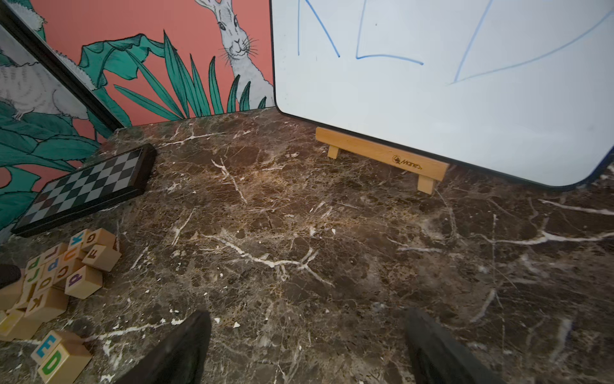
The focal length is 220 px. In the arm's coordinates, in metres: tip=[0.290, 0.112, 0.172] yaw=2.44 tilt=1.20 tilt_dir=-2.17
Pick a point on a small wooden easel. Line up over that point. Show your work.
Small wooden easel: at (431, 170)
Spot straight below the gripper: (343, 365)
Gap right in the picture: about 0.132 m
Gap up in the picture: about 0.173 m
Picture right, in the arm's axes = (cos(yaw), sin(yaw)) = (cos(2.44), sin(2.44)) = (-0.764, 0.645)
Picture up, in the arm's axes = (-sin(yaw), cos(yaw)) = (-0.645, -0.764)
Move = gap right * picture right + gap up * picture up = 0.132 * (-0.764, 0.645) + 0.173 * (-0.645, -0.764) = (-0.212, -0.047) m
New position = tip + move = (0.290, 0.112) + (-0.212, -0.047) = (0.078, 0.065) m
Length of the move = sqrt((-0.212)^2 + (-0.047)^2) = 0.217 m
Already lined up (within 0.02 m)? 0.217 >= 0.02, so no
